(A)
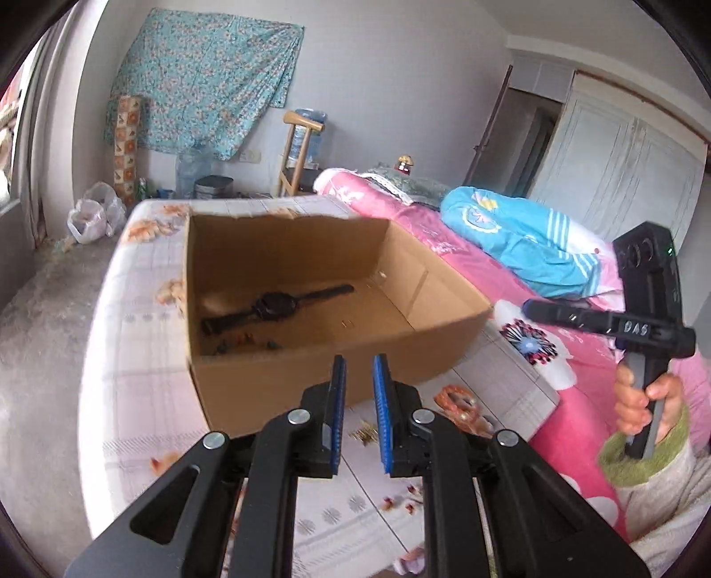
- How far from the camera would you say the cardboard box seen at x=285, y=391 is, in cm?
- Approx. 18.6 centimetres.
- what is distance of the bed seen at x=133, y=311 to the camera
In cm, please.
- Approx. 26.3 centimetres.
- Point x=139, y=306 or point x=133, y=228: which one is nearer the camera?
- Point x=139, y=306.
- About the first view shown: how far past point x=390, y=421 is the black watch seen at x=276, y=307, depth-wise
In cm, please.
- Approx. 25.9 centimetres.
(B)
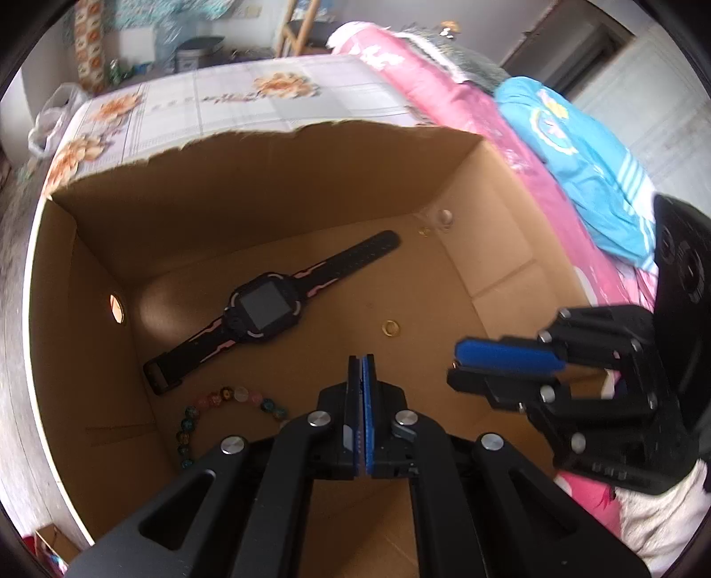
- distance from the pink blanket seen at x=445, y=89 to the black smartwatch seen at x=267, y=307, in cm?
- Approx. 52.1 centimetres.
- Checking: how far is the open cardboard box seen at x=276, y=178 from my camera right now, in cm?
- Approx. 14.9 centimetres.
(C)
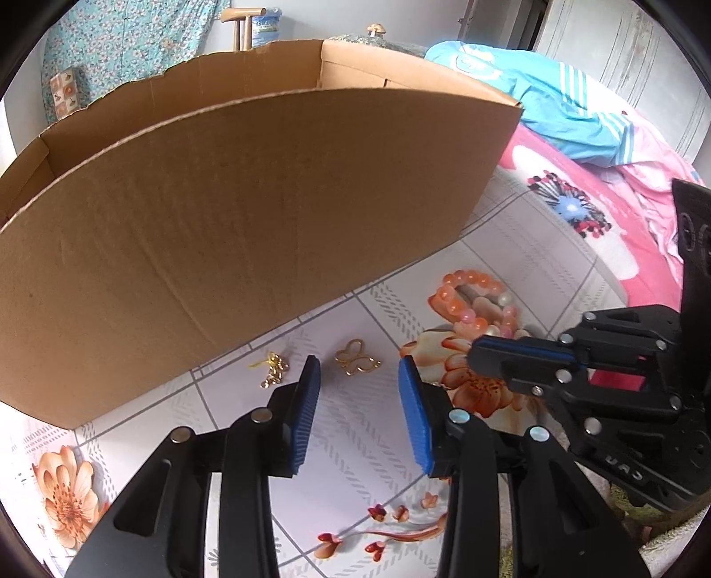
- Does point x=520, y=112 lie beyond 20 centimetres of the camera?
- No.
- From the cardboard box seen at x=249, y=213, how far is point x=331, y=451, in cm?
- Approx. 10.1 centimetres.
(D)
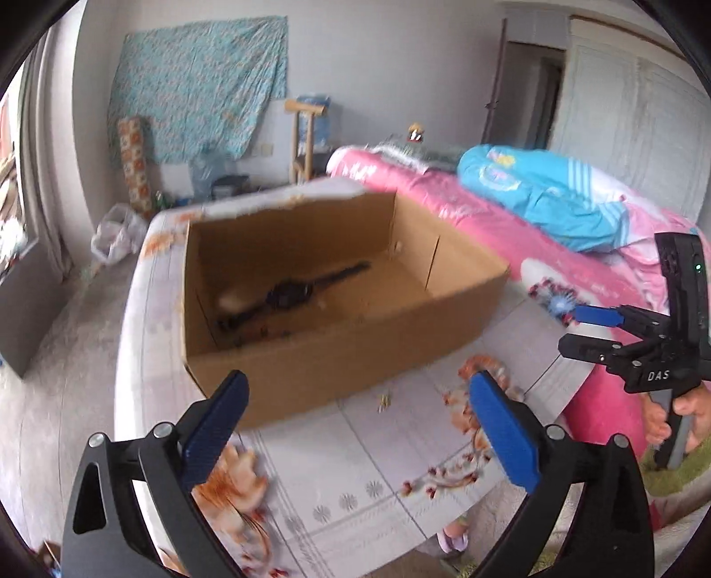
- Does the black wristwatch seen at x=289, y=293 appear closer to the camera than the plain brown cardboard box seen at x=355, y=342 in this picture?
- No.
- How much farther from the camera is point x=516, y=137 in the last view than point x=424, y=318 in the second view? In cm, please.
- 220.7 centimetres.
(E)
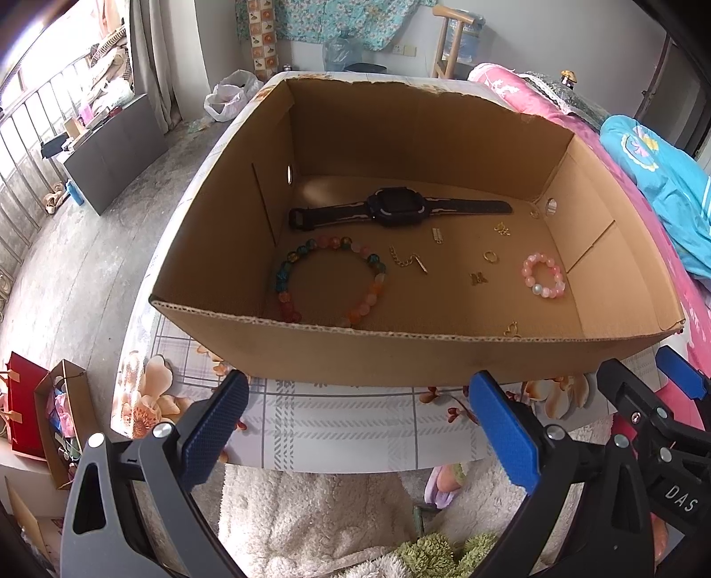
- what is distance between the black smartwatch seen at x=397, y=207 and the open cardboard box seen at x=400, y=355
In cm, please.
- Approx. 17.1 centimetres.
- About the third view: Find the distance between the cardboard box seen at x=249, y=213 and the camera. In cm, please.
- Approx. 6.9 centimetres.
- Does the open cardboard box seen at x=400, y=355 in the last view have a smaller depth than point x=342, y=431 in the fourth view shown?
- Yes.
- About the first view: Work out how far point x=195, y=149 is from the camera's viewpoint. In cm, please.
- Approx. 144.6 centimetres.
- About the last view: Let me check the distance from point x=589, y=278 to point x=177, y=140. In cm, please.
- Approx. 185.2 centimetres.
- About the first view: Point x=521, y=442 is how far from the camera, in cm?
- Approx. 6.2 centimetres.
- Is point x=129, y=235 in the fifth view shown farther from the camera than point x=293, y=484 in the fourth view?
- Yes.
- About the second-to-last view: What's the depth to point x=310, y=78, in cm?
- Approx. 148.5 centimetres.
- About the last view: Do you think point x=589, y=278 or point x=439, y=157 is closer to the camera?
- Point x=589, y=278.
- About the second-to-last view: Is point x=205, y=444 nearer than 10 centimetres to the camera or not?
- Yes.
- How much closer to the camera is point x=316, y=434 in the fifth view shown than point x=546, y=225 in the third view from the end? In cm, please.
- 4.2 centimetres.
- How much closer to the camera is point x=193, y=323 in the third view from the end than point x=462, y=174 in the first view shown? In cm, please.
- 250.2 centimetres.
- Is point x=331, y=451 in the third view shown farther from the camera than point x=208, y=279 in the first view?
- No.
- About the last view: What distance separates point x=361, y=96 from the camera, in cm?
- Approx. 18.7 centimetres.
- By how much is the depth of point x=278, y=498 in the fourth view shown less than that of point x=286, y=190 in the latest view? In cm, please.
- 6.0 centimetres.
